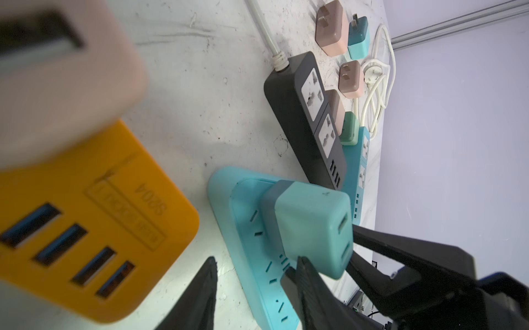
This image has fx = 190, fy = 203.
[request] Rejecting the object shown higher in the frame, which of the plug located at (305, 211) or the blue power strip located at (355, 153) would be chosen?
[reply] the plug
[request] Were the two exactly the same model, which would appear tinier in this gripper's view, the plug or the blue power strip?
[reply] the blue power strip
[request] Tapping the blue power strip on its left edge sends it which way, away from the centre or toward the centre of the image?
[reply] away from the centre
[request] Sweeping your gaze down the frame from its upper edge, which would you notice first, the plug or the blue power strip?
[reply] the blue power strip
[request] Does `assert z(the blue power strip) <= z(the plug)` pass, with z the distance along the camera's optical axis?
[reply] no
[request] To get the blue power strip more centred, should the arm rotate the camera a bit right?
[reply] yes
